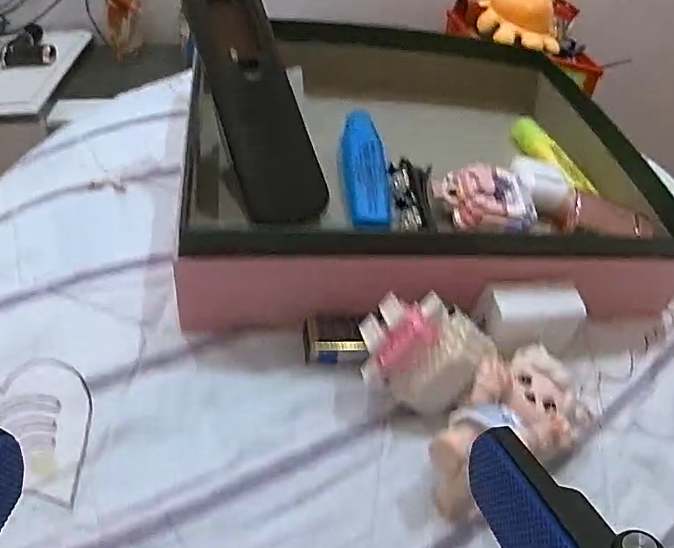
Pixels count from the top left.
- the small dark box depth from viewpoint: 23.2 cm.
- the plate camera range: No plate in view.
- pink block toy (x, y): x=421, y=353
